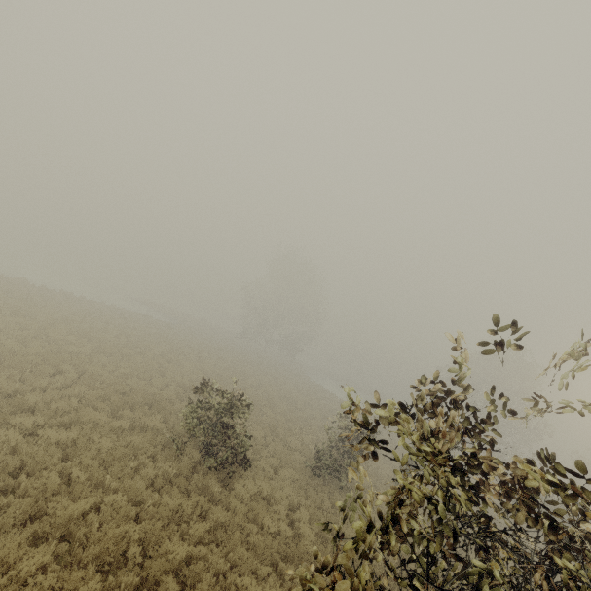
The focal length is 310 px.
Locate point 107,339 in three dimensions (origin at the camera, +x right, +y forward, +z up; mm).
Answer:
(-13005, 21737, -3064)

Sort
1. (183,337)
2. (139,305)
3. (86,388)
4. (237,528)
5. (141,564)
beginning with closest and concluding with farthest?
(141,564) < (237,528) < (86,388) < (183,337) < (139,305)

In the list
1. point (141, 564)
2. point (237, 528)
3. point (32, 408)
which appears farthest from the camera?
point (32, 408)

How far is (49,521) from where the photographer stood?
22.3 ft

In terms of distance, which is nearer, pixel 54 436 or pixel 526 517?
pixel 526 517

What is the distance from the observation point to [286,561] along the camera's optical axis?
8.73 meters

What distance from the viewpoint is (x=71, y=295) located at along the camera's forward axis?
98.9ft

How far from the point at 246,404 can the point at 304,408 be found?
594 inches

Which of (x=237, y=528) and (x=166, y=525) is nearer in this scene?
(x=166, y=525)

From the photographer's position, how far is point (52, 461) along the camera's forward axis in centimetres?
826

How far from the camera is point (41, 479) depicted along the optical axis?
7.39m

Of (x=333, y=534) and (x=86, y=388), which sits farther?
(x=86, y=388)

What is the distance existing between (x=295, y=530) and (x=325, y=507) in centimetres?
231

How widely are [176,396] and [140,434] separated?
601 cm

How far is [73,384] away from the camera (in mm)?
13208

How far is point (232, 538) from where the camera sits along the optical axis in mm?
8224

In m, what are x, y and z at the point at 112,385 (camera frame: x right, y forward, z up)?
(-8.21, 14.13, -4.04)

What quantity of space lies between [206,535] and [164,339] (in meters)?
22.1

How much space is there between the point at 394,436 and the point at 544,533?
104 feet

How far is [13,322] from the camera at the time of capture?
16176mm

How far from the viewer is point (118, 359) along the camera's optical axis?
18.8 metres
